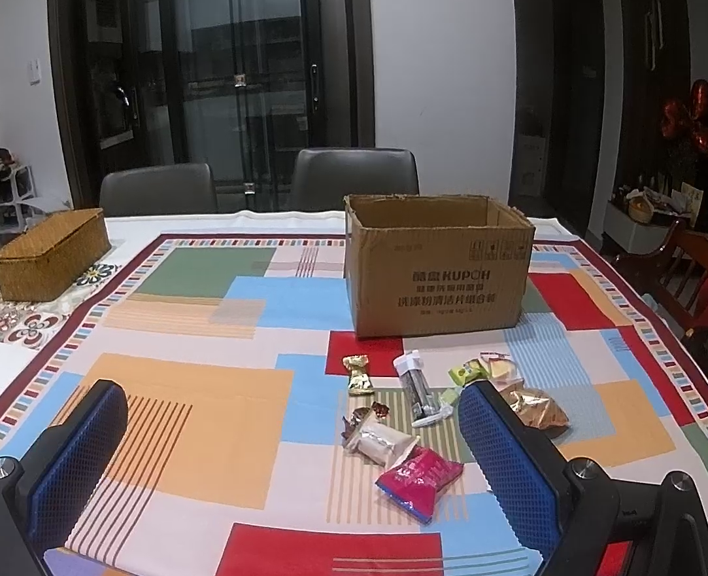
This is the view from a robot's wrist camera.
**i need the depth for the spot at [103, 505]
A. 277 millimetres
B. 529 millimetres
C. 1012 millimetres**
A

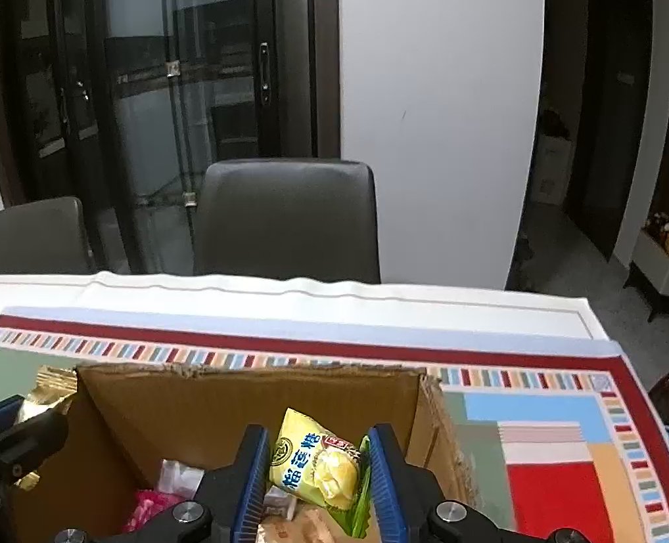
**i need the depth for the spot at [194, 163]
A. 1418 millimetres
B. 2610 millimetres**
A

